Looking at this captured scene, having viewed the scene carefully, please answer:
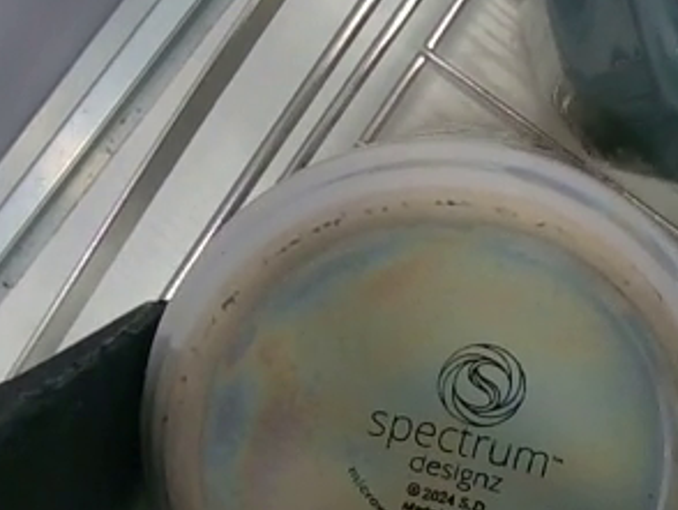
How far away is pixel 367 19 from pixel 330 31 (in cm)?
1.1

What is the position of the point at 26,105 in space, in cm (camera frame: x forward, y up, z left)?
(29.0, 4.6, 9.3)

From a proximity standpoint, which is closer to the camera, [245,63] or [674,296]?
[674,296]

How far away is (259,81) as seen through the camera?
26.7cm

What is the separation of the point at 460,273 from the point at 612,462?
32 mm

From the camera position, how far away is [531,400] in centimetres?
11.7

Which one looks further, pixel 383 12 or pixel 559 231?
pixel 383 12

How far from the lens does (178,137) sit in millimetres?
273

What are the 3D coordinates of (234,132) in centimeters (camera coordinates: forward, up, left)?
(27.0, 3.6, 3.0)

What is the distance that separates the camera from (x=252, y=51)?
0.266 m

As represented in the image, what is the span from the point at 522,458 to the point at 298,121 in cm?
16.6

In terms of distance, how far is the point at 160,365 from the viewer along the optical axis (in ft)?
0.422

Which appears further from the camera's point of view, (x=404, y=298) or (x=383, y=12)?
(x=383, y=12)

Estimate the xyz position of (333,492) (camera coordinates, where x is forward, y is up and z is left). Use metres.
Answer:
(0.122, -0.031, 0.000)

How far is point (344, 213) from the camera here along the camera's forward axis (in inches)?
4.64

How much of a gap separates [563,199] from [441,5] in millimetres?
153

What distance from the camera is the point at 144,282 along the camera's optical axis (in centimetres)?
27.7

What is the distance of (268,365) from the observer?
0.122 meters

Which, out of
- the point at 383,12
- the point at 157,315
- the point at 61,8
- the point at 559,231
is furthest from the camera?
the point at 61,8

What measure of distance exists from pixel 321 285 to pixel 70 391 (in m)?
0.033

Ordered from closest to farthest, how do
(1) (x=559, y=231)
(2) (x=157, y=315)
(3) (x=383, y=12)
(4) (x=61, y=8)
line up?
(1) (x=559, y=231) → (2) (x=157, y=315) → (3) (x=383, y=12) → (4) (x=61, y=8)

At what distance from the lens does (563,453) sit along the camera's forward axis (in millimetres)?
117

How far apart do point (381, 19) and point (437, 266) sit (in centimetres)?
15.7
